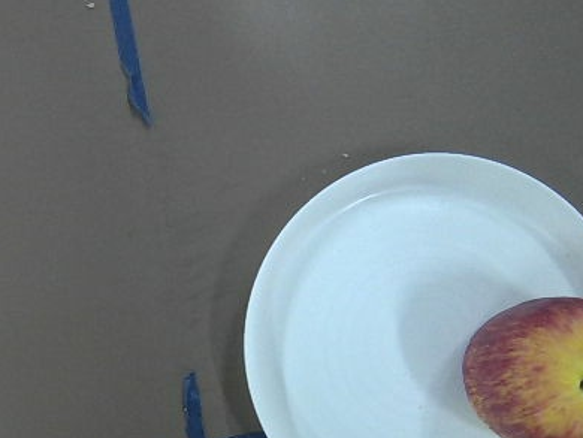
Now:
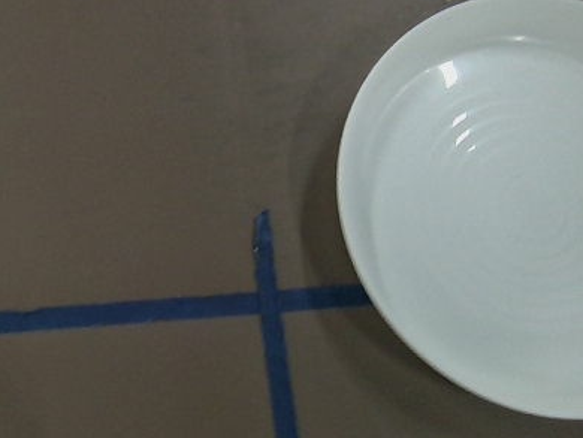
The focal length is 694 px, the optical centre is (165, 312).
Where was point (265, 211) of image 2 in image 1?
[192, 372]
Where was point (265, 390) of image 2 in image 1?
out of view
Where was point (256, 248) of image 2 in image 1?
[187, 407]
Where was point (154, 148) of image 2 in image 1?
[92, 327]
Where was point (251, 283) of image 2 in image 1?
[183, 437]
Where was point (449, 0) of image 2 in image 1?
[346, 157]
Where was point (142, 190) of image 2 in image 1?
[85, 365]
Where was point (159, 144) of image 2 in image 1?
[96, 322]
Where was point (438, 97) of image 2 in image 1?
[337, 256]
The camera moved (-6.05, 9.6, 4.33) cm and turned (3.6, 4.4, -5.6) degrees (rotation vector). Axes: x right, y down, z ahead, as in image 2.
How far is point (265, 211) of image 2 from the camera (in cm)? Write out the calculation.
Match in image 1: (192, 372)
Lens distortion: small
With the camera's turn undone = (192, 372) rotated by (-3.6, -4.4, 5.6) degrees = (131, 416)
Disparity in y = 416 - 211 = 205 px
Pixels from centre = 416 - 312 = 104 px
Depth = (focal length × move down - pixels from centre × move ahead) / disparity = (694 × 9.6 - 104 × 4.33) / 205 = (6662.4 - 450.32) / 205 = 6212.08 / 205 = 30.3 cm
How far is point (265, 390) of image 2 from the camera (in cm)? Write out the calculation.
Match in image 1: out of view, so can't triangulate
Estimated depth ≈ 29.0 cm
